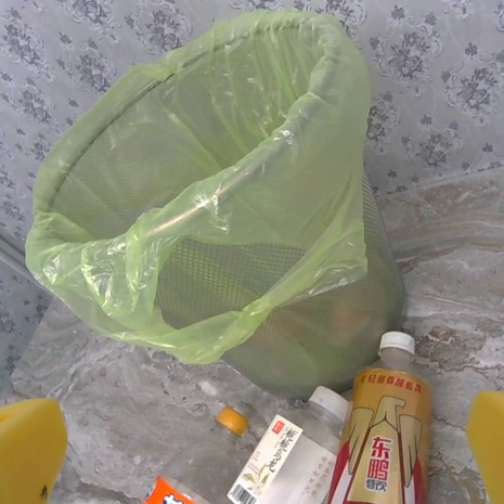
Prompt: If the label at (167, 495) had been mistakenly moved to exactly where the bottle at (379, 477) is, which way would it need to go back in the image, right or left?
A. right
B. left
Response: B.

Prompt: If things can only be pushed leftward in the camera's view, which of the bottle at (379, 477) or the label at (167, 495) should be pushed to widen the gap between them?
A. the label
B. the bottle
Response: A.

